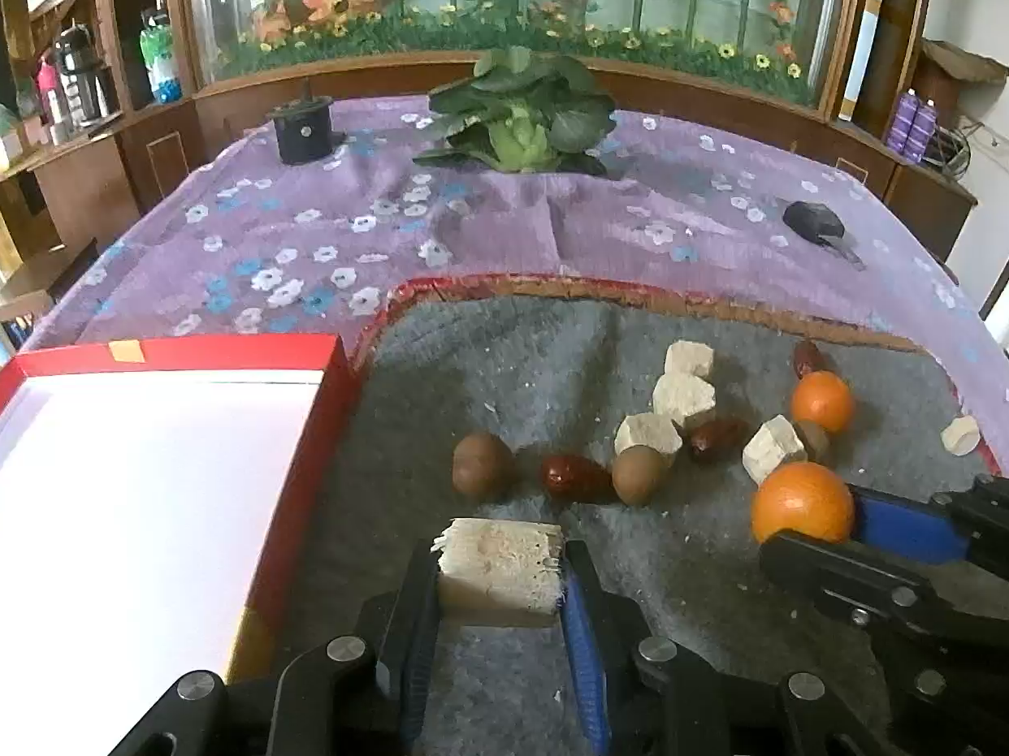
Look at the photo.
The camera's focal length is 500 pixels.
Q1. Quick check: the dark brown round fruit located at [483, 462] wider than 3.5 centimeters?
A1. nope

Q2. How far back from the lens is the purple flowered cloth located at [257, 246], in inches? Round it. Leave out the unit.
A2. 13

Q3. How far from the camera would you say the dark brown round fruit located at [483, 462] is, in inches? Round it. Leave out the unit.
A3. 7

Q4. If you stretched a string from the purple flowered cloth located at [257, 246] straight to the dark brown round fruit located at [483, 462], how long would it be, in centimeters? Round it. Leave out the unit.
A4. 27

